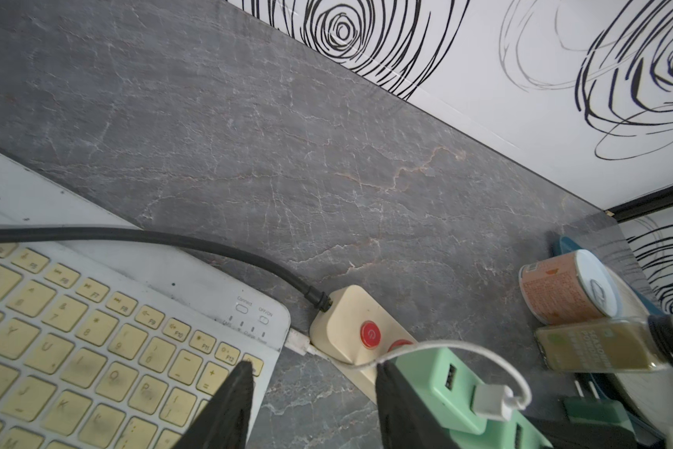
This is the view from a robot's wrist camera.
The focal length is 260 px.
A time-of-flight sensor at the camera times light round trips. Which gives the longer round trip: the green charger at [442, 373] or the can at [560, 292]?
the can
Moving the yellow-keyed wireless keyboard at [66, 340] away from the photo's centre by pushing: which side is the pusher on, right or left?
right
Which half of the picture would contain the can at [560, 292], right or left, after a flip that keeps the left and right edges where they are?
right
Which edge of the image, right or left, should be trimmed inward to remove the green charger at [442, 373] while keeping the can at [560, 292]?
left
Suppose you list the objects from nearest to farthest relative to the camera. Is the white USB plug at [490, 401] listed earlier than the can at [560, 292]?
yes
